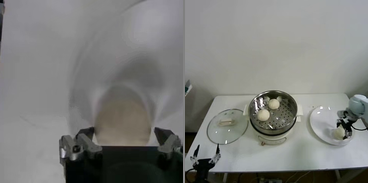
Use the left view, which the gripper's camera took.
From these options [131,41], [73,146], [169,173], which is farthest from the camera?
[131,41]

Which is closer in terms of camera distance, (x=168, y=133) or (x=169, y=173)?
(x=169, y=173)

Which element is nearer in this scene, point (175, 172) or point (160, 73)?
point (175, 172)

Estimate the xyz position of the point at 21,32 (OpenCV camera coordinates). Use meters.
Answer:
(-0.103, -0.087, 0.262)

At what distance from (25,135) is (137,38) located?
0.733 feet

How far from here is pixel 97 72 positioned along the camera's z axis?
233mm

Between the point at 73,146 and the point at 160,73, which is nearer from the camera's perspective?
the point at 73,146

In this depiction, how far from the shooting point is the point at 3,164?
0.28m

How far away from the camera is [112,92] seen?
0.24 meters

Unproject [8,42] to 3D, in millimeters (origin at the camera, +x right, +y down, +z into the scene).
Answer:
(-122, -74, 266)

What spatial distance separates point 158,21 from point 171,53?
5.0 cm

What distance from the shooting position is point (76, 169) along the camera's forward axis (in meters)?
0.14

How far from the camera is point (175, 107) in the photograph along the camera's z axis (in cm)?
22.7

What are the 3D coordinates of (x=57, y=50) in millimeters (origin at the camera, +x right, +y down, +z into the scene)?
(-49, -61, 255)

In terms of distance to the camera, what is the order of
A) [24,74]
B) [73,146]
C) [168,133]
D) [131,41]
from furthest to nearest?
[24,74], [131,41], [168,133], [73,146]

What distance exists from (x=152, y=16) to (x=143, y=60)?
0.06m

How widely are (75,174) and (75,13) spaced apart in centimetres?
21.4

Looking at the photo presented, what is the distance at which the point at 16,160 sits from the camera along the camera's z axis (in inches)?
10.82

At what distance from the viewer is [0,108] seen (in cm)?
27.3

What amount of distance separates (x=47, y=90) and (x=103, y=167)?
16.1 centimetres

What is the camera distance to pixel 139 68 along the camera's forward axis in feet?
0.76

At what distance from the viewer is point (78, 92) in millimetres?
236

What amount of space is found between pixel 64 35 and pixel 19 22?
0.07m
